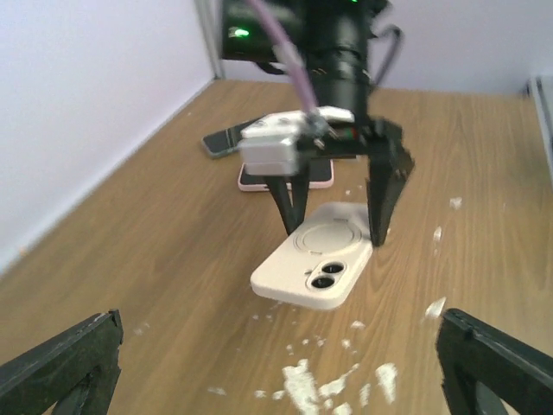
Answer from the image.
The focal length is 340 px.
(1) camera to pixel (x=80, y=82) distance pls
Give it in millimeters. Roughly is fine. Digits only.
Solution: 574
(2) Quick one: depth of pixel (x=327, y=197)? Give it in millimeters. Roughly is fine. Digits only.
Solution: 509
(3) Please tell me the depth of pixel (x=156, y=371) as seen from the camera. Give it in millimeters. Roughly is fine. Digits only.
Solution: 354
(4) camera to pixel (x=312, y=275) distance pls
Give it in millimeters. Roughly is fine. Digits only.
Solution: 244
(5) camera-to-pixel (x=392, y=324) minus camera-to-pixel (x=398, y=127)? Give it in millimeters. Roughly is fine. Digits only.
Solution: 87
(6) Depth estimate for pixel (x=162, y=90), please. Give it in millimeters. Roughly is fine. Digits only.
Solution: 759
(7) What is the direct line distance between pixel (x=312, y=275) and pixel (x=80, y=82)? Give it in millimeters. Roughly is fine. Digits only.
Solution: 556
